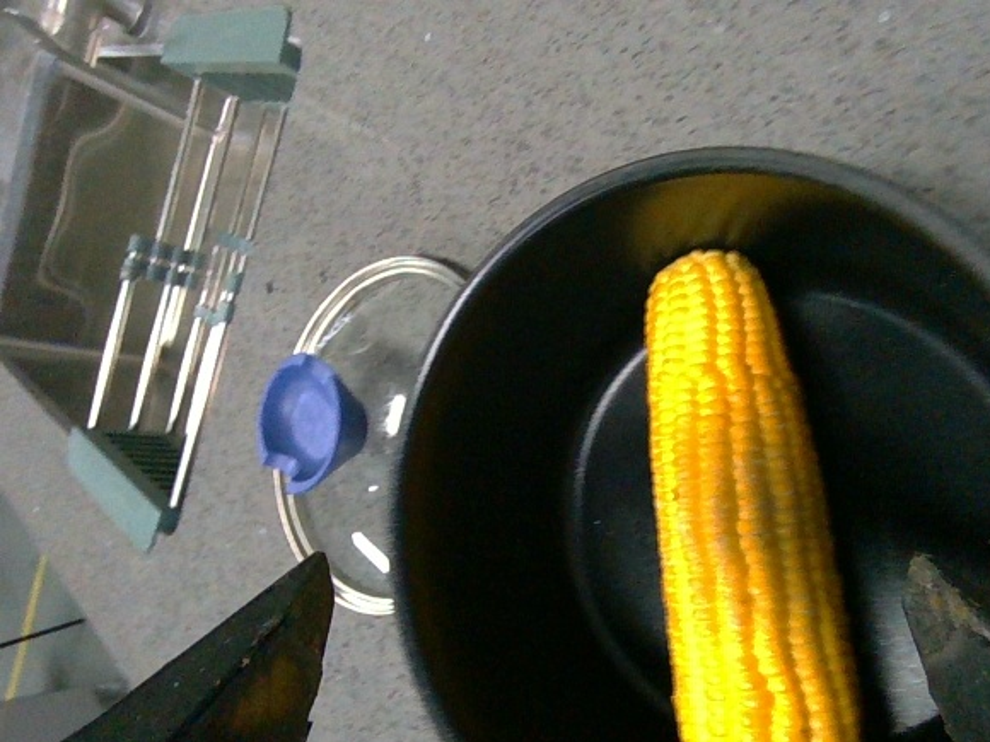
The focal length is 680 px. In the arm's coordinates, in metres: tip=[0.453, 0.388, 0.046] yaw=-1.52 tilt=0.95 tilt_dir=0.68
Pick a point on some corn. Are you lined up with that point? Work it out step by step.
Corn: at (741, 529)
Where the gripper would land, going straight down: (821, 564)
Error right in the image: about -0.018 m
Error up in the image: about 0.009 m
Image right, in the arm's axes = (cos(yaw), sin(yaw)) = (cos(-1.52), sin(-1.52)) = (0.051, -0.999)
Image up, in the arm's axes = (-sin(yaw), cos(yaw)) = (0.999, 0.051)
Move = error right * image right + error up * image up = -0.018 * (0.051, -0.999) + 0.009 * (0.999, 0.051) = (0.008, 0.018) m
New position = tip + move = (0.453, 0.388) + (0.008, 0.018) = (0.461, 0.406) m
Length of the move = sqrt(0.008^2 + 0.018^2) = 0.01970 m
Lined up (within 0.02 m)? 0.01970 < 0.02, so yes
